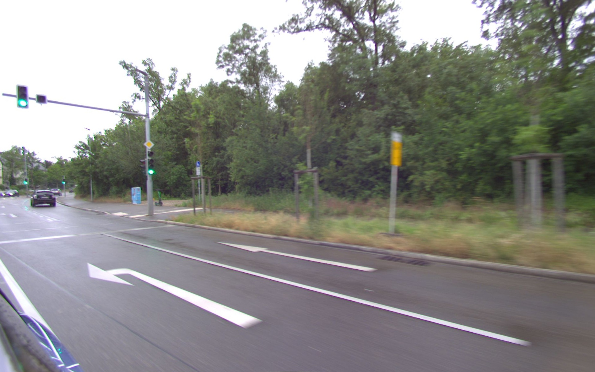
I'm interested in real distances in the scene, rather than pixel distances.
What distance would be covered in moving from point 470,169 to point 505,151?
6.18 ft

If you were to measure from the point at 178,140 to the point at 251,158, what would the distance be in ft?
90.5

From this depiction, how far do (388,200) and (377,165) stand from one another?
80.6 inches

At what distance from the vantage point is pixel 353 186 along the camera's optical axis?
53.6 ft

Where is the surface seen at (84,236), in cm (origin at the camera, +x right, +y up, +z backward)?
(-712, -170, -1056)

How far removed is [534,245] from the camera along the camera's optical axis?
581 cm

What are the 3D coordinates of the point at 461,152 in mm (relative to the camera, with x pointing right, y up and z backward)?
(7184, 1355, -13154)

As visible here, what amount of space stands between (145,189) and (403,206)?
30.0m

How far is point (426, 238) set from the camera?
6.86 metres

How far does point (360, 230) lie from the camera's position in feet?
26.9

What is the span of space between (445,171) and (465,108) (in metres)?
2.68

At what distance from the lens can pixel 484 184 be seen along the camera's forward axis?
1258cm

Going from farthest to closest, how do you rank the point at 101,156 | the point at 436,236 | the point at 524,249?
the point at 101,156, the point at 436,236, the point at 524,249

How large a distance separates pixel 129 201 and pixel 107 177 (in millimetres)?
6156

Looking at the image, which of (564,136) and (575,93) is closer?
(575,93)

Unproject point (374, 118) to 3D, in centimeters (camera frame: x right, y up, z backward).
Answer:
(424, 335, -1613)

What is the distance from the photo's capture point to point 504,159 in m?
12.5

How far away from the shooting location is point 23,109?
45.7 feet

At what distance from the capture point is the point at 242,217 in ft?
37.7

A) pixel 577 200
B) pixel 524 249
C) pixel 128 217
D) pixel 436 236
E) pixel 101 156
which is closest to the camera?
pixel 524 249

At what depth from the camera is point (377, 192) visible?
1538 cm

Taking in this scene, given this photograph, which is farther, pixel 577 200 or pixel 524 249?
pixel 577 200
